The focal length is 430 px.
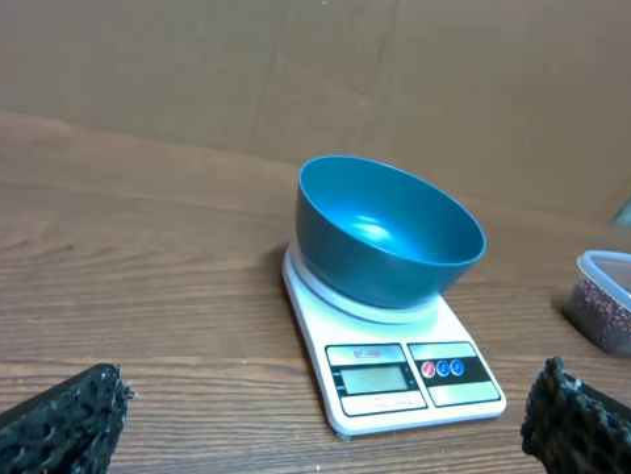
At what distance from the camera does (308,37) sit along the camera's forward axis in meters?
0.553

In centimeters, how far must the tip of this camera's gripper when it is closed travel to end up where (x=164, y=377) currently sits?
21.6

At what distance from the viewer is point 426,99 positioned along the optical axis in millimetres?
644

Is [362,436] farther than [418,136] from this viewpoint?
No

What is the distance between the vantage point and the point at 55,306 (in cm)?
30.0

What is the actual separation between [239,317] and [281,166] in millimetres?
321

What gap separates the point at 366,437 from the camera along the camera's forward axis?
28.3 centimetres

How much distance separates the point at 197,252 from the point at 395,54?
1.311 ft

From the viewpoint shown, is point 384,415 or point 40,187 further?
point 40,187

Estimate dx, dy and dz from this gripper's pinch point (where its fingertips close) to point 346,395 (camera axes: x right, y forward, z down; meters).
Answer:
(0.018, 0.191, 0.072)

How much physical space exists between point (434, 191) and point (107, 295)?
0.991ft

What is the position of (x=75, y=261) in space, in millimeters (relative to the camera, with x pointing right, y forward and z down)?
(-187, 340, 19)

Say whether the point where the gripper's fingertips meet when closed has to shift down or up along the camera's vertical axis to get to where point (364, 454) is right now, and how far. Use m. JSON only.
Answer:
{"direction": "down", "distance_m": 0.106}

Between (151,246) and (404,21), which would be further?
(404,21)

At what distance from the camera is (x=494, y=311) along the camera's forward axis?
462 mm

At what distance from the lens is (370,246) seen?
29.1cm

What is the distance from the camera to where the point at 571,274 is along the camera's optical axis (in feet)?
2.013

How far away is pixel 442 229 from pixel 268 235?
7.03 inches

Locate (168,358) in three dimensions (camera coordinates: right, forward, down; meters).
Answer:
(-0.098, 0.291, 0.082)

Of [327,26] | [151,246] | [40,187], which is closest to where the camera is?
[151,246]

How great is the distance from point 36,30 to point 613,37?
0.817m

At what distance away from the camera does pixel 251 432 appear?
0.264 metres

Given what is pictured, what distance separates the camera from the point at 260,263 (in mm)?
410

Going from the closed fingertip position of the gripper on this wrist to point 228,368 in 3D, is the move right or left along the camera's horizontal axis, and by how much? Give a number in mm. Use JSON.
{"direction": "left", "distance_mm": 63}

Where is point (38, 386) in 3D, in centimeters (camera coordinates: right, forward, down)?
(-15.8, 25.0, 8.6)

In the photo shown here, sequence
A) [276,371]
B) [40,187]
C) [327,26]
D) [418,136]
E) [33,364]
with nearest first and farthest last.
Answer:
[33,364] < [276,371] < [40,187] < [327,26] < [418,136]

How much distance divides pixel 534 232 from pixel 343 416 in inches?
22.72
